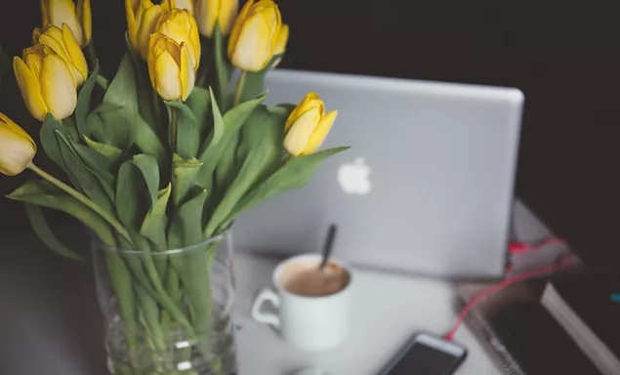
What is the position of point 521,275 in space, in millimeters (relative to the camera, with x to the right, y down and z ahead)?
(313, 131, 988)

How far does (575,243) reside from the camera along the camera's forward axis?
1.23 metres

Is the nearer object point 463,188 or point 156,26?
point 156,26

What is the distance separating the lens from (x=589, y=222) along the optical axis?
4.00 feet

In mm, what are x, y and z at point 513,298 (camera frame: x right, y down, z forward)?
(288, 157, 947)

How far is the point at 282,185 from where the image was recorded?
2.27ft

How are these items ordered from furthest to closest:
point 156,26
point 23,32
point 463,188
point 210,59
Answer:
point 23,32, point 463,188, point 210,59, point 156,26

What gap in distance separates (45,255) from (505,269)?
711mm

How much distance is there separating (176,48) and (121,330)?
35 centimetres

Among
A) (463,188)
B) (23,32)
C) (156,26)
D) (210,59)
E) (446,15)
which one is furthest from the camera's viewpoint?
(446,15)

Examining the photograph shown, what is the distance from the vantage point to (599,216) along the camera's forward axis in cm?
119

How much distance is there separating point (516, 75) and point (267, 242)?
564mm

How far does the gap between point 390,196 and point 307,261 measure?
0.14 metres

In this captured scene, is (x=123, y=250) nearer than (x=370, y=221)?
Yes

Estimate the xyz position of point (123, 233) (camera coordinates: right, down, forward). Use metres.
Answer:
(-0.19, 0.05, 0.67)

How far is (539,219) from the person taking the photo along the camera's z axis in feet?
3.90

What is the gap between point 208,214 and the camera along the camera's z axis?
699 millimetres

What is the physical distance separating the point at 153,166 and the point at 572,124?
32.5 inches

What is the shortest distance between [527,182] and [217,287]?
29.4 inches

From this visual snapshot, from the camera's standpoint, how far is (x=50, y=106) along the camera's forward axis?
57 cm

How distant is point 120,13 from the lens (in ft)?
3.65

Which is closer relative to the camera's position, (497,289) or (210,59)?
(210,59)

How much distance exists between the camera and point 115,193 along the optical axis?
0.65 m
